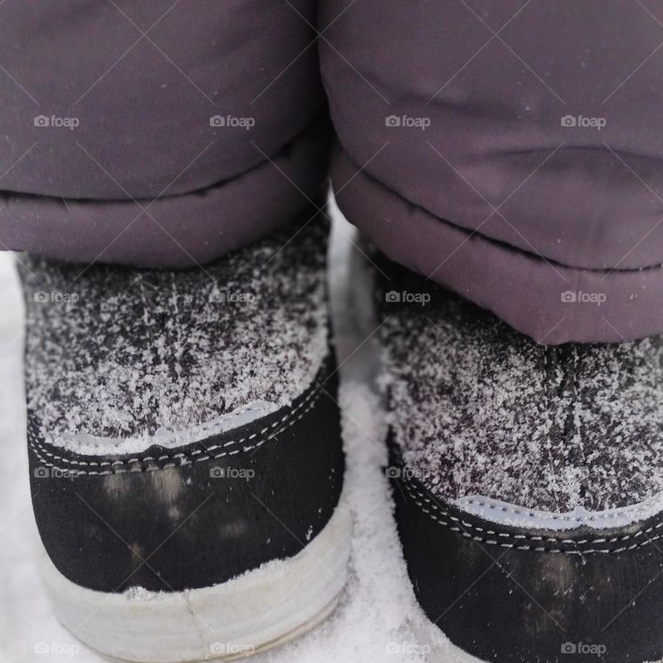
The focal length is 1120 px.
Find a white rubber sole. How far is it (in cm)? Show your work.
Location: (209, 608)
Edge pixels: (72, 633), (346, 579)
Size in the image = √((346 - 72)² + (633 - 579)²) = 279 px
True size ≈ 7.3 cm
Distance = focal length × true size / size in the image = 1120 × 7.3 / 279 = 29.3 cm
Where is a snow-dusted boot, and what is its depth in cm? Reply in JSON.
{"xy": [545, 512], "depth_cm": 28.0}
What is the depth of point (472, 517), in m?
0.287
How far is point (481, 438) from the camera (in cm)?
29.2
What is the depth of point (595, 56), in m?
0.239
